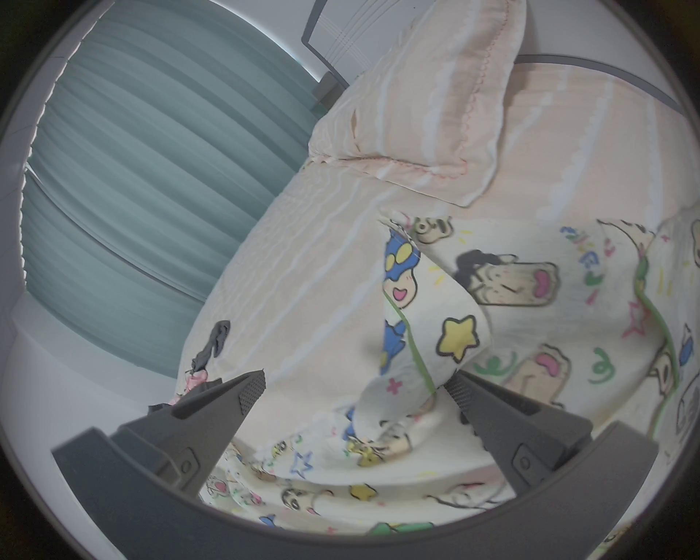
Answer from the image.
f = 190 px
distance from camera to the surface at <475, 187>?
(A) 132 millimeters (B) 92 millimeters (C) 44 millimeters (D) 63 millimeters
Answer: (A)
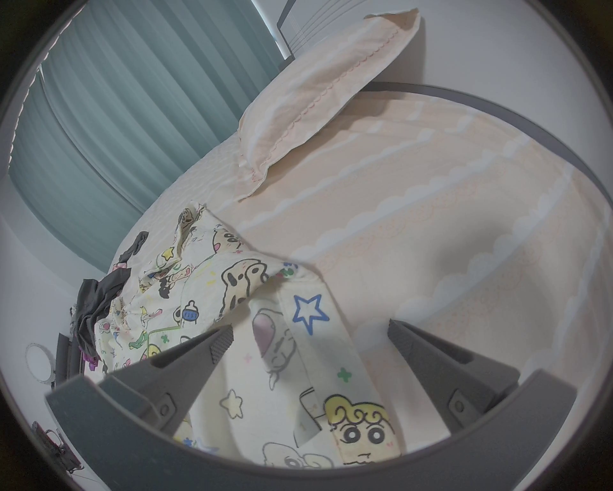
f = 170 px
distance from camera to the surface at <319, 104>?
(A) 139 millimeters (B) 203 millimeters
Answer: (B)
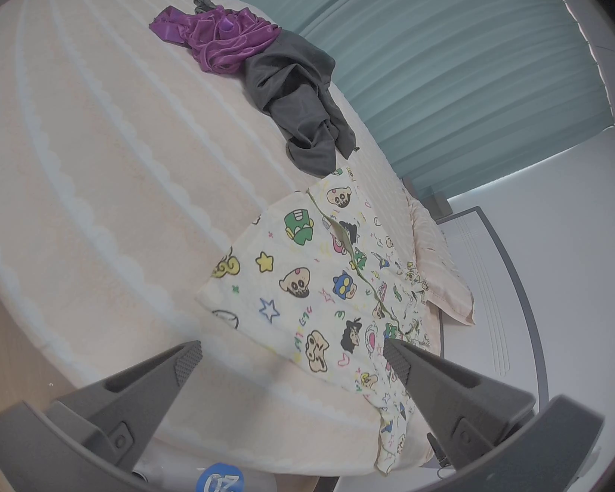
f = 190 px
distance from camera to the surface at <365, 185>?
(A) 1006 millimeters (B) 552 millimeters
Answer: (B)
